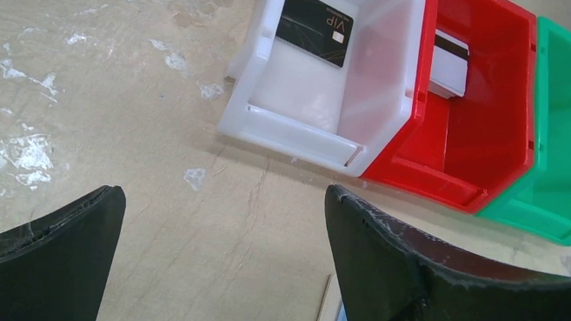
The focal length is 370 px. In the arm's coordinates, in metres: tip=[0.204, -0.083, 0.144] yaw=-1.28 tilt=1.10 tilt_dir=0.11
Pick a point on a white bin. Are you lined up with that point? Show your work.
White bin: at (322, 112)
Where the gripper would land if lowered straight down: (168, 206)
Gap right in the image ~ 0.127 m
Gap up in the image ~ 0.082 m
Image right, in the arm's axes = (cos(yaw), sin(yaw)) = (cos(-1.28), sin(-1.28)) = (0.287, -0.958)
Image up, in the arm's axes = (-sin(yaw), cos(yaw)) = (0.958, 0.287)
Move = gap right * image right + gap up * image up = 0.127 * (0.287, -0.958) + 0.082 * (0.958, 0.287) = (0.115, -0.098) m
Target = tip + move = (0.204, -0.083) + (0.115, -0.098) = (0.319, -0.181) m
Length of the move = sqrt(0.115**2 + (-0.098)**2) = 0.151 m
Lined up (within 0.02 m)? 0.151 >= 0.02, so no
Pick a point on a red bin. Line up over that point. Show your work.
Red bin: at (457, 154)
Where the gripper would land if lowered straight down: (168, 206)
Gap right in the image ~ 0.261 m
Gap up in the image ~ 0.050 m
Image right, in the arm's axes = (cos(yaw), sin(yaw)) = (cos(-1.28), sin(-1.28)) = (0.287, -0.958)
Image up, in the arm's axes = (-sin(yaw), cos(yaw)) = (0.958, 0.287)
Move = gap right * image right + gap up * image up = 0.261 * (0.287, -0.958) + 0.050 * (0.958, 0.287) = (0.123, -0.236) m
Target = tip + move = (0.204, -0.083) + (0.123, -0.236) = (0.327, -0.319) m
Length of the move = sqrt(0.123**2 + (-0.236)**2) = 0.266 m
Lined up already (within 0.02 m)? 0.266 >= 0.02, so no
